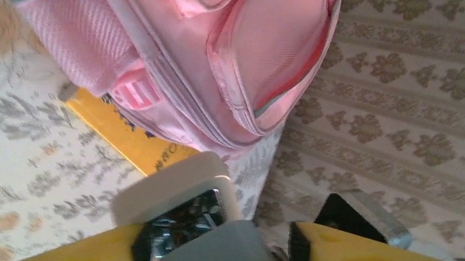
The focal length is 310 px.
fingertips → the yellow book near column 121, row 132:
24.4 cm
